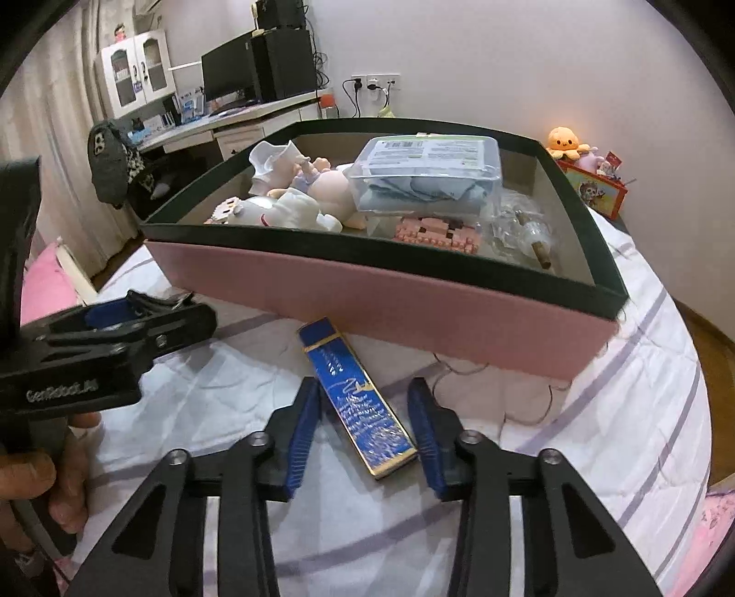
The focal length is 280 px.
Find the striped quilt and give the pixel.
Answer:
(597, 413)

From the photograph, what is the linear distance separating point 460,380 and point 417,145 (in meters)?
0.140

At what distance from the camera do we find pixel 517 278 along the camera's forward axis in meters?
0.088

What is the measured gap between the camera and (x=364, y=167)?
15.3 cm

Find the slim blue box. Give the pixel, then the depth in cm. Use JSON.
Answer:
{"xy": [354, 390], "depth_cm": 11.3}

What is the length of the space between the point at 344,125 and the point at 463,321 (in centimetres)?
27.4

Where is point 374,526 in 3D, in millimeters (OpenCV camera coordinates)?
(5, 80, 86)

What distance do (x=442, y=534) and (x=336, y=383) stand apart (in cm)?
7.7

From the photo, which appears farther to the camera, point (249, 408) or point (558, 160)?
point (558, 160)

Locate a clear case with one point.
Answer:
(427, 169)

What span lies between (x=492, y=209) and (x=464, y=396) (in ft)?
0.339

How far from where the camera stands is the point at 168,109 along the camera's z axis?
1.458 meters

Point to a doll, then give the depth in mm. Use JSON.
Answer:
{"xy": [330, 186], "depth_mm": 177}

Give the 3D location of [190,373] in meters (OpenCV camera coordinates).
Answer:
(-0.096, 0.032, 0.135)

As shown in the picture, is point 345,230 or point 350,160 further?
point 350,160

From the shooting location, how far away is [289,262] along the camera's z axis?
120mm

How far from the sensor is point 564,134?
0.709 m

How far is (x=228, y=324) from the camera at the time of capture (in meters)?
0.156

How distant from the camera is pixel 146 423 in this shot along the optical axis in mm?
114

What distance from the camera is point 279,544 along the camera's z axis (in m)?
0.080

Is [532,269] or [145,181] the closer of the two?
[532,269]
